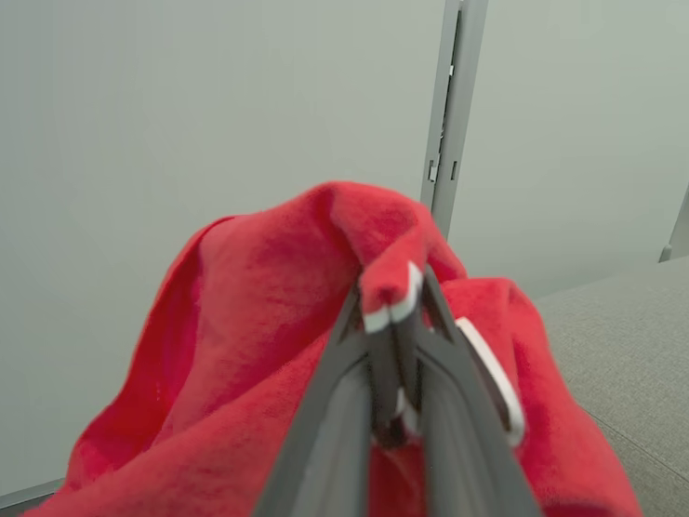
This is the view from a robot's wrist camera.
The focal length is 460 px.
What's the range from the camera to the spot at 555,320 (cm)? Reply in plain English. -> The distance between the lens and the spot at 555,320 is 57 centimetres.
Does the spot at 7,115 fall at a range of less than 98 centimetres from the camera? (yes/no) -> yes
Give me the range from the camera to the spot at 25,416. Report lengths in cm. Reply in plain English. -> The spot at 25,416 has a depth from the camera of 55 centimetres.
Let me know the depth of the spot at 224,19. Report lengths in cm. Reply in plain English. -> In this image, the depth of the spot at 224,19 is roughly 50 centimetres.
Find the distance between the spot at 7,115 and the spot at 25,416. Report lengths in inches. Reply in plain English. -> The distance of the spot at 7,115 from the spot at 25,416 is about 14 inches.
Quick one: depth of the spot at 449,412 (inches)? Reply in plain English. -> In camera coordinates, the spot at 449,412 has a depth of 3 inches.
